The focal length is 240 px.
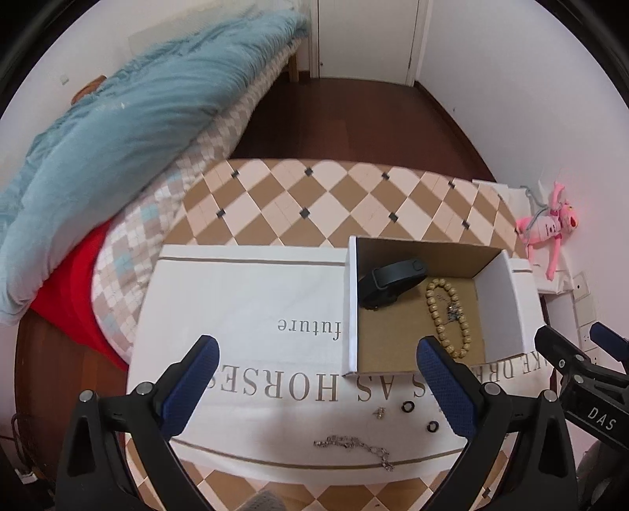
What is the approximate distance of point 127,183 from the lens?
264 millimetres

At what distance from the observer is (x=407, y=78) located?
61.04 inches

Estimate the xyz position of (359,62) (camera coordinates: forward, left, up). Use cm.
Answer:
(146.5, -36.3, 172.7)

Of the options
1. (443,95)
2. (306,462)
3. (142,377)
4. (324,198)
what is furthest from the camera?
(443,95)

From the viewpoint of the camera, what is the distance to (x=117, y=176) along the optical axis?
241 millimetres

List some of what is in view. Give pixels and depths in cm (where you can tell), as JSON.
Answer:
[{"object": "black wristband", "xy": [388, 281], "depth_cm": 21.6}, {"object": "pink plush toy", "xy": [550, 224]}, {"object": "thin silver chain", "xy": [354, 444]}, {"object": "wooden bead bracelet", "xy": [464, 334]}, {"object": "white printed cloth", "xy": [244, 298], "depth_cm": 26.2}, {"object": "blue quilt", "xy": [117, 117]}]

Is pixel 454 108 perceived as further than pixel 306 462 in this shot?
Yes

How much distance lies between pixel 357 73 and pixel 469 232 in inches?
81.48

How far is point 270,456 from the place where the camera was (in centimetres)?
18.1

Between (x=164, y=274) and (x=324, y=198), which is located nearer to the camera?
(x=164, y=274)

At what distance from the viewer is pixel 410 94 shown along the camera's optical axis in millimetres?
1498

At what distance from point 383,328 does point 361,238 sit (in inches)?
3.92

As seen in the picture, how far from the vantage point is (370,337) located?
238mm

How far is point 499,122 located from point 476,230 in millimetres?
1014

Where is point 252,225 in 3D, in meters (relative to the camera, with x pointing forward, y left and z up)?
(0.309, 0.084, 0.056)

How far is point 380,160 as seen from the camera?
3.444 ft

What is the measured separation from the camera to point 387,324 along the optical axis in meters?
0.24

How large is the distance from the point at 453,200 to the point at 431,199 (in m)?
0.04
